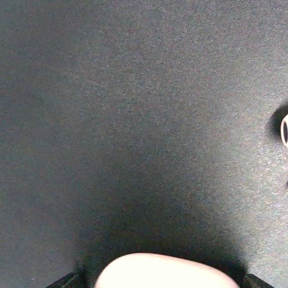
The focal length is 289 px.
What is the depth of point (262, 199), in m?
0.103
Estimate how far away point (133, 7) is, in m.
0.091
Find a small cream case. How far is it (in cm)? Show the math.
Location: (163, 271)
Edge pixels: (102, 270), (219, 270)
Size in pixels = 219 - 102 = 117 px
Physical size ≈ 3.9 cm
Depth = focal length * physical size / size in pixels = 289 * 3.9 / 117 = 9.6 cm
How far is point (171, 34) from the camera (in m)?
0.093
